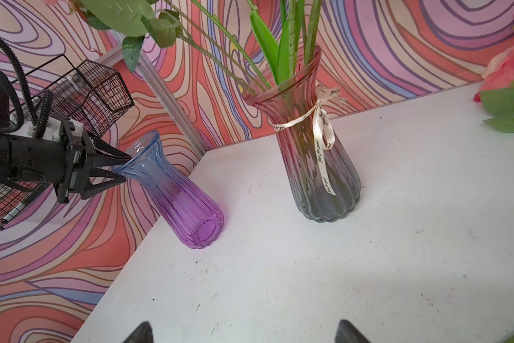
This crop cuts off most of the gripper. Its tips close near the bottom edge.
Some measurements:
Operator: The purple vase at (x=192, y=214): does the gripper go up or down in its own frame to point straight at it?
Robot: down
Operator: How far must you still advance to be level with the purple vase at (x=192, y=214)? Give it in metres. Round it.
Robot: 0.33
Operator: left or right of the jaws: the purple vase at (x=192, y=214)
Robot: left
